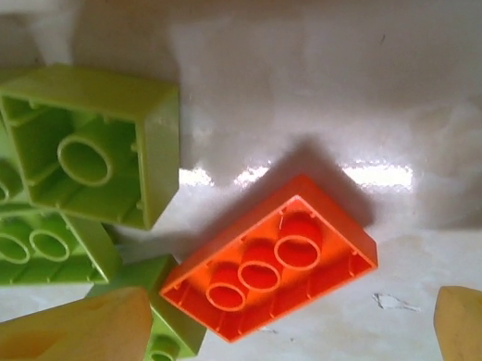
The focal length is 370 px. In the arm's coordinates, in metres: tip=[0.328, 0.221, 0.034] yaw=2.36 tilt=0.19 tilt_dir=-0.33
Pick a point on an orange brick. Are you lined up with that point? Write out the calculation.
Orange brick: at (271, 270)
Where the gripper would land: (300, 269)
Error right in the picture ≈ -0.009 m
Error up in the picture ≈ -0.006 m
Picture right, in the arm's axes = (cos(yaw), sin(yaw)) = (cos(2.36), sin(2.36)) = (-0.710, 0.704)
Picture up, in the arm's axes = (-sin(yaw), cos(yaw)) = (-0.704, -0.710)
Move = error right × picture right + error up × picture up = -0.009 × (-0.710, 0.704) + (-0.006) × (-0.704, -0.710) = (0.011, -0.002) m
Goal = tip + move = (0.328, 0.221) + (0.011, -0.002) = (0.339, 0.219) m
Length of the move = √(0.011² + (-0.002)²) = 0.011 m
Lined up (within 0.02 m)? 0.011 < 0.02, so yes
